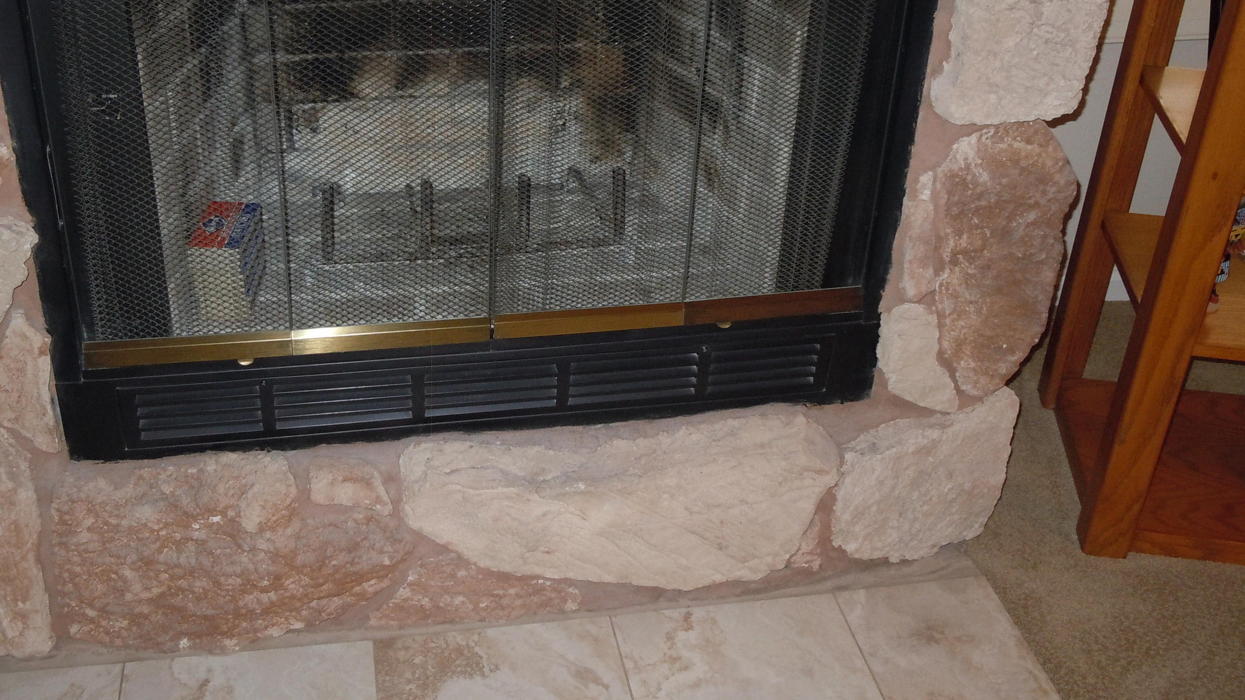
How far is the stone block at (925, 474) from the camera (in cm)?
176.3
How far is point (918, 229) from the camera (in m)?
1.64
